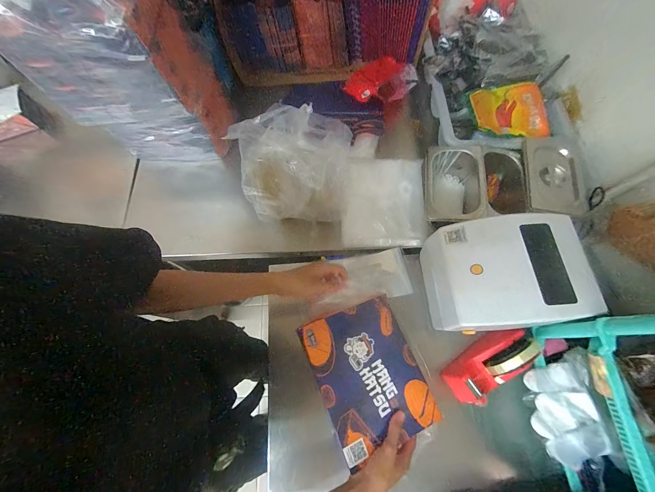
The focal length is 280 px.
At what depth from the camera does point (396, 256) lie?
0.604 m

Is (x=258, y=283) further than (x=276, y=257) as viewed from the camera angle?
No

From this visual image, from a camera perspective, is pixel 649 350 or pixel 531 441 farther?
pixel 531 441

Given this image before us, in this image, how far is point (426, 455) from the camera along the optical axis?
0.644m

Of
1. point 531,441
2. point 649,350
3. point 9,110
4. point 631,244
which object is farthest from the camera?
point 9,110

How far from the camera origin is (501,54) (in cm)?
63.8

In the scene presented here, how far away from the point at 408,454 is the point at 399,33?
0.980 m

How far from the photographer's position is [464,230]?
0.470 meters

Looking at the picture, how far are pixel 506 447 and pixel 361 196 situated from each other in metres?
0.589

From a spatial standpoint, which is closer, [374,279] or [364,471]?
[364,471]

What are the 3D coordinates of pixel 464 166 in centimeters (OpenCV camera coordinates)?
(29.9, -17.4, 61.2)

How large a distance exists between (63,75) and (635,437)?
942mm

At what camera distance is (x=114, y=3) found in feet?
1.245

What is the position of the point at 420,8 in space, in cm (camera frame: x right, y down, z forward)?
(24.4, -62.3, 73.8)

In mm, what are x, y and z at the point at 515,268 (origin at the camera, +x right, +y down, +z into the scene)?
(291, 35, 435)

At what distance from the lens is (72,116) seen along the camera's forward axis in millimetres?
512

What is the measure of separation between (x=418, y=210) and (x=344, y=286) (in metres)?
0.267

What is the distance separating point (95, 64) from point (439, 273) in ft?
2.096

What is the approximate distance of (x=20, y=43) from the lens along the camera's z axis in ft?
1.290

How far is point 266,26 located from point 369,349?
0.720 meters

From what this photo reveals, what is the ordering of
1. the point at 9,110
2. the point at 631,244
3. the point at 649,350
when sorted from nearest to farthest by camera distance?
the point at 649,350, the point at 631,244, the point at 9,110

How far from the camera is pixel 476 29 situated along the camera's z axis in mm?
645

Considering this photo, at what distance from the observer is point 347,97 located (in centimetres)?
67.4
